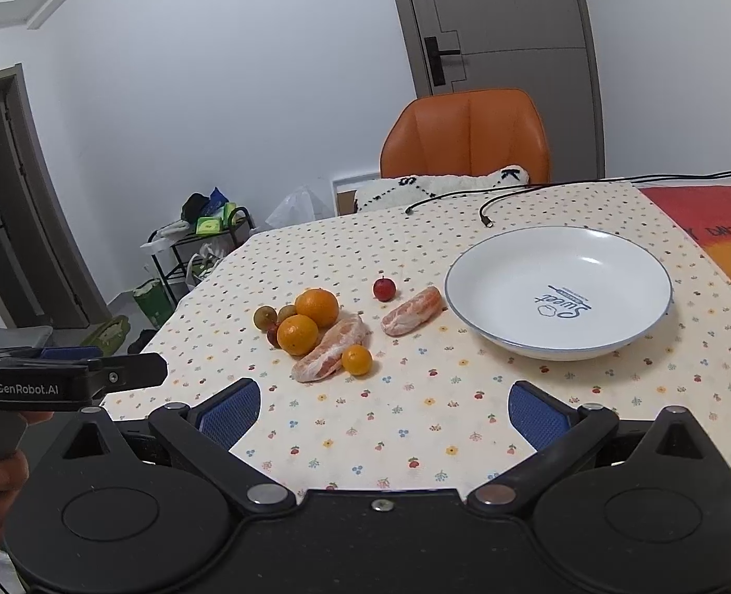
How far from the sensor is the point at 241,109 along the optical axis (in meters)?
1.77

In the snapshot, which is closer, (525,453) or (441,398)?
(525,453)

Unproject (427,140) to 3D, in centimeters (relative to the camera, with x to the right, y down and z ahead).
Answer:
(17.3, -44.2, 102.8)

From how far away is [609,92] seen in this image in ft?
4.34

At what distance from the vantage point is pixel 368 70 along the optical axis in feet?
5.25

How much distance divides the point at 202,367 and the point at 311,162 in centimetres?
167.8

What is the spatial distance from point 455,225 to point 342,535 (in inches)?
21.31

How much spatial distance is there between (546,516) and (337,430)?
24.8cm

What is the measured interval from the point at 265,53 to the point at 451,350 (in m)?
1.87

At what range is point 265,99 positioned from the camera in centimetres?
173.4

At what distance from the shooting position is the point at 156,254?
2.11 meters

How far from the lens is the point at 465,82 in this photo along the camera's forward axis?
5.096ft

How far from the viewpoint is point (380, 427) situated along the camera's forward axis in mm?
275

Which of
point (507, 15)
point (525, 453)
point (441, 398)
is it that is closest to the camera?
point (525, 453)

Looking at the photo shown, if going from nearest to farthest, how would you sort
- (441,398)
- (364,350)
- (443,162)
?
(441,398)
(364,350)
(443,162)

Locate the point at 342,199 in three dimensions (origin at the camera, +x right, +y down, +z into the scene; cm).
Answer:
(-11.6, -48.2, 187.9)

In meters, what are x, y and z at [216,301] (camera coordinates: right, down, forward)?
(-0.209, 0.007, 0.520)

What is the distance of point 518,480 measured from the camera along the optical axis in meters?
0.06

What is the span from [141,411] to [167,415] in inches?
13.26

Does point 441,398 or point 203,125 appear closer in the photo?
point 441,398

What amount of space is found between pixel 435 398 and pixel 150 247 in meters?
2.15

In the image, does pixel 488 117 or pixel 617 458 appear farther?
pixel 488 117

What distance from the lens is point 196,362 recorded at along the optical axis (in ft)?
1.33
